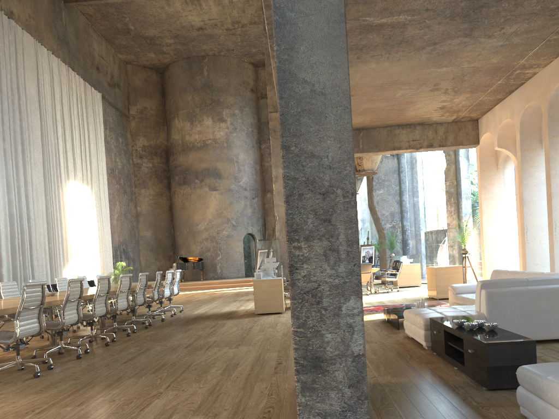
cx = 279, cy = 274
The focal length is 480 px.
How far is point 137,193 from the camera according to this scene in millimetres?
24600

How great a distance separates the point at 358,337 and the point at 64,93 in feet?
58.3

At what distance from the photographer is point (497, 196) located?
34.3 ft

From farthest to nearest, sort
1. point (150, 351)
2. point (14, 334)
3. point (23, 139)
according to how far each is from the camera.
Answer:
point (23, 139) > point (150, 351) > point (14, 334)

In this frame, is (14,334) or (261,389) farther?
(14,334)

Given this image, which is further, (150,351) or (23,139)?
(23,139)

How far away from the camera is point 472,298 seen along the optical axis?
23.0ft

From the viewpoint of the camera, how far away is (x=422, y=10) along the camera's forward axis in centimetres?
552

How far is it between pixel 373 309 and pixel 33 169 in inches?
456

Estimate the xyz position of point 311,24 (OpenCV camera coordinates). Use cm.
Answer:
(20, -152, 291)

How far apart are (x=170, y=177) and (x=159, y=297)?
56.7 ft

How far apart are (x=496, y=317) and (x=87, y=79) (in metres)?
19.6

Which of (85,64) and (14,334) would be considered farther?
(85,64)

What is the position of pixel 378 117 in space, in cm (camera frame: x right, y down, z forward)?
(199, -317, 971)

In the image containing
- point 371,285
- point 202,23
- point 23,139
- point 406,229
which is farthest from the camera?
point 406,229

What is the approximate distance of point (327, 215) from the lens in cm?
294

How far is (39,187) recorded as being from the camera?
1512 cm

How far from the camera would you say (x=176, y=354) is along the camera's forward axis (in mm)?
5977

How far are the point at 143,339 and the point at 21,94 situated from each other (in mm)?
10970

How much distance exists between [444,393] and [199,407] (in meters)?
1.86

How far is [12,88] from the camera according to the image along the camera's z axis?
550 inches

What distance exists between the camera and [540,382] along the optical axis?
2.65 metres

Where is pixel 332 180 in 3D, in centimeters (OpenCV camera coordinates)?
(33, -57, 294)
